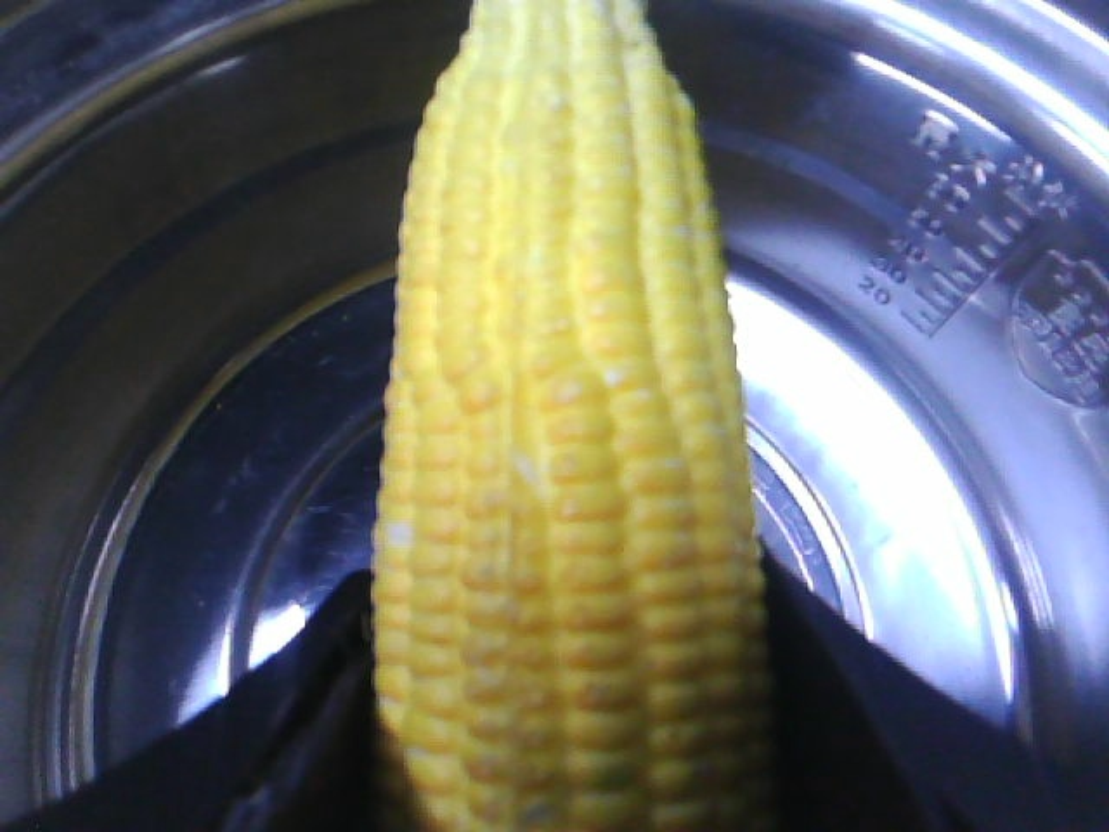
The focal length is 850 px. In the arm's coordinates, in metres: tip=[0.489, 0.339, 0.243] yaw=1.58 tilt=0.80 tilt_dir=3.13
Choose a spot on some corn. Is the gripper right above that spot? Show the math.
Corn: at (564, 468)
Going straight down, the gripper lands at: (570, 630)
Error right in the image ≈ -0.001 m
Error up in the image ≈ 0.009 m
Image right, in the arm's axes = (cos(yaw), sin(yaw)) = (cos(1.58), sin(1.58)) = (-0.009, 1.000)
Image up, in the arm's axes = (-sin(yaw), cos(yaw)) = (-1.000, -0.009)
Move = error right * image right + error up * image up = -0.001 * (-0.009, 1.000) + 0.009 * (-1.000, -0.009) = (-0.009, -0.001) m
New position = tip + move = (0.489, 0.339) + (-0.009, -0.001) = (0.480, 0.338) m
Length of the move = sqrt((-0.009)^2 + (-0.001)^2) = 0.009 m
Lined up (within 0.02 m)? 0.009 < 0.02, so yes
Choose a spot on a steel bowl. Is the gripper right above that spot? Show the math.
Steel bowl: at (917, 451)
Going straight down, the gripper lands at: (570, 630)
Error right in the image ≈ 0.071 m
Error up in the image ≈ 0.041 m
Image right, in the arm's axes = (cos(yaw), sin(yaw)) = (cos(1.58), sin(1.58)) = (-0.009, 1.000)
Image up, in the arm's axes = (-sin(yaw), cos(yaw)) = (-1.000, -0.009)
Move = error right * image right + error up * image up = 0.071 * (-0.009, 1.000) + 0.041 * (-1.000, -0.009) = (-0.042, 0.071) m
New position = tip + move = (0.489, 0.339) + (-0.042, 0.071) = (0.447, 0.410) m
Length of the move = sqrt((-0.042)^2 + 0.071^2) = 0.082 m
Lined up (within 0.02 m)? 0.082 >= 0.02, so no
